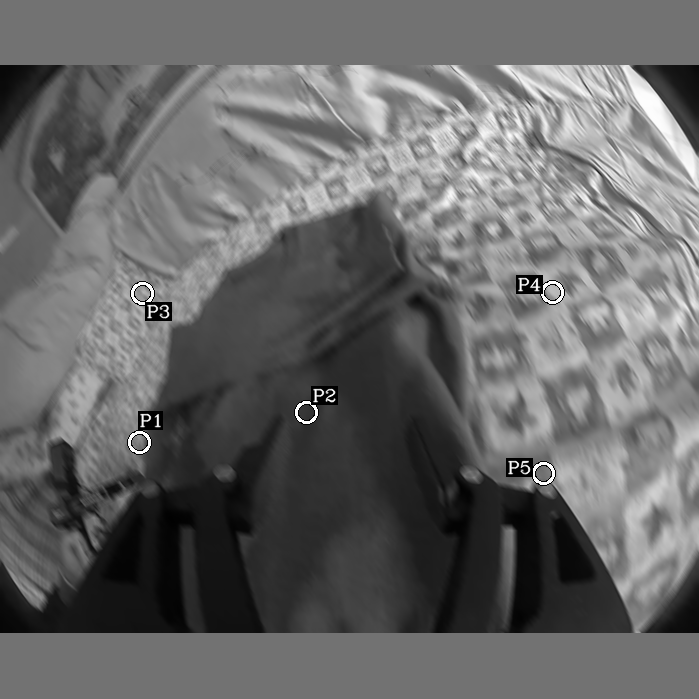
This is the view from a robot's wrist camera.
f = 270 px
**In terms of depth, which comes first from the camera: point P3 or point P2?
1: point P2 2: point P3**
1

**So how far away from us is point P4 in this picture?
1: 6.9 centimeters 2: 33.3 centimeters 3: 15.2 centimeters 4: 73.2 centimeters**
3

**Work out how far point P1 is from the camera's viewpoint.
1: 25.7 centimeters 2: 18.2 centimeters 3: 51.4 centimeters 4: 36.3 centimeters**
4

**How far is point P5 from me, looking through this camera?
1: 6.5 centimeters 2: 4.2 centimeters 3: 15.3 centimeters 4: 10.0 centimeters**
4

